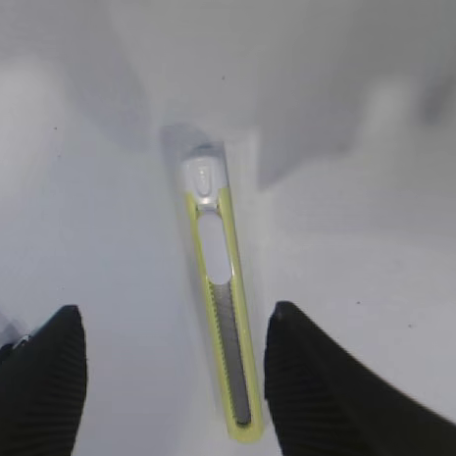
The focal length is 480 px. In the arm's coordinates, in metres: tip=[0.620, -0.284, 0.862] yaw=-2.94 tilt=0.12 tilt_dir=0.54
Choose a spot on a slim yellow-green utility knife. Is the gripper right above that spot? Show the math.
Slim yellow-green utility knife: at (206, 181)
Going straight down, the gripper lands at: (186, 224)
Gap right in the image ≈ 0.006 m
Gap up in the image ≈ 0.016 m
Image right, in the arm's axes = (cos(yaw), sin(yaw)) = (cos(-2.94), sin(-2.94)) = (-0.980, -0.200)
Image up, in the arm's axes = (-sin(yaw), cos(yaw)) = (0.200, -0.980)
Move = gap right × image right + gap up × image up = 0.006 × (-0.980, -0.200) + 0.016 × (0.200, -0.980) = (-0.003, -0.017) m
Goal = tip + move = (0.620, -0.284) + (-0.003, -0.017) = (0.617, -0.301) m
Length of the move = √((-0.003)² + (-0.017)²) = 0.017 m
Lined up (within 0.02 m)? 0.017 < 0.02, so yes
